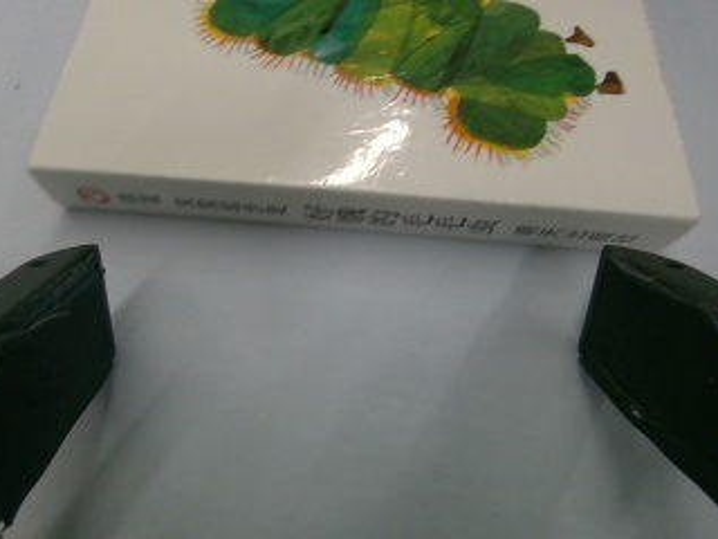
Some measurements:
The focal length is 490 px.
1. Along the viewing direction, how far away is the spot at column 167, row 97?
9.8 centimetres
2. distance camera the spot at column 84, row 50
10.2 centimetres
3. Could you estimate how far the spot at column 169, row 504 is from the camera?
8.4 centimetres
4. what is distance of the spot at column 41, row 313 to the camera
6.0 centimetres
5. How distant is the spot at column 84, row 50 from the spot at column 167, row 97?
2.5 centimetres
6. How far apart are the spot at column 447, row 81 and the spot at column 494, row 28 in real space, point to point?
2.1 centimetres
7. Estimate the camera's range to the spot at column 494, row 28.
11.3 centimetres
